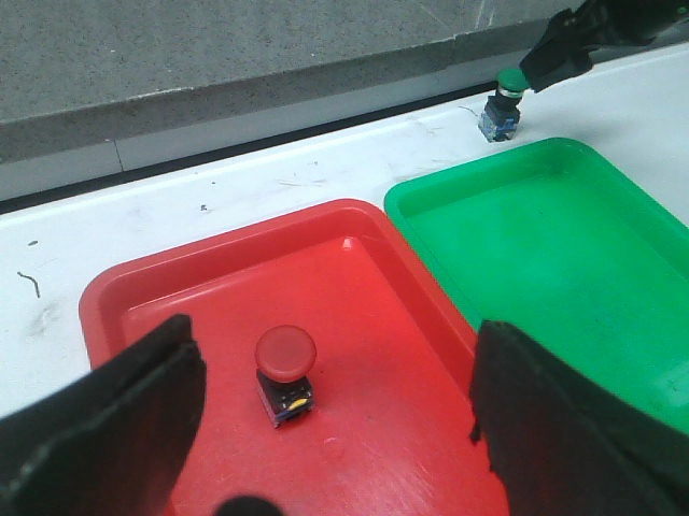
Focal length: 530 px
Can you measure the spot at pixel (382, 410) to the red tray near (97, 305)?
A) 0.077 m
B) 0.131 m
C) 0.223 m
C
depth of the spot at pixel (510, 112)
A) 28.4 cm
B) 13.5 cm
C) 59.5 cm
C
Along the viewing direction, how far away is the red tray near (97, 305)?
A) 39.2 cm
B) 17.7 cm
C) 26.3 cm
A
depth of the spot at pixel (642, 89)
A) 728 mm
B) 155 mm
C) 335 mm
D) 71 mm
A
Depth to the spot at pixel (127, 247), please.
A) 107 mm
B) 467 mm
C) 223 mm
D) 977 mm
B
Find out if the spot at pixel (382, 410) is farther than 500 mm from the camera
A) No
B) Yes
A
